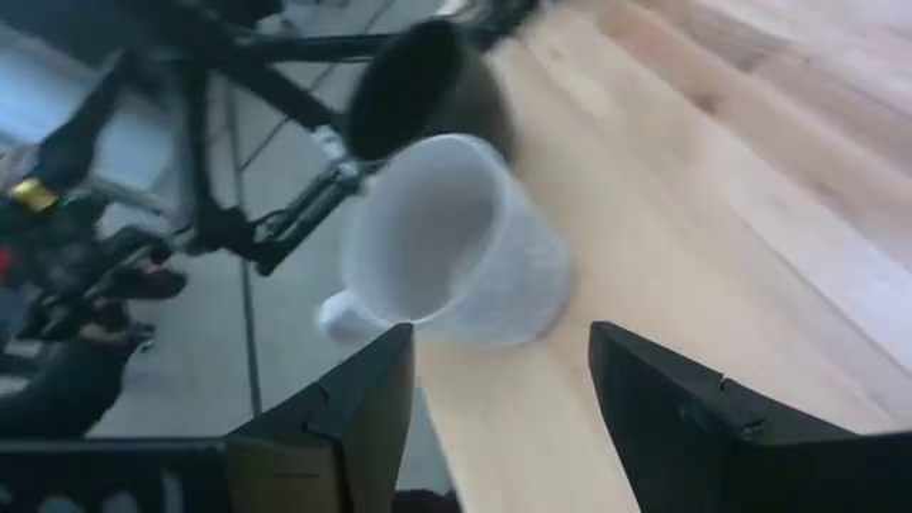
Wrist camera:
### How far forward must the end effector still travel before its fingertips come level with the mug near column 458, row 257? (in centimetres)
19

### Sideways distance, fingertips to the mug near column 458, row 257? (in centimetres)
left 1

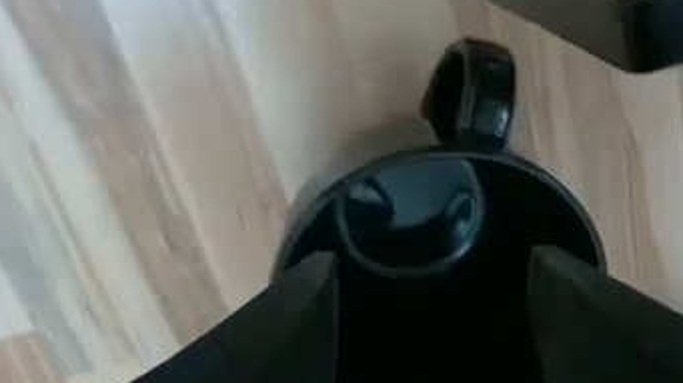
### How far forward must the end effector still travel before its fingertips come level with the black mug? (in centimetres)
16

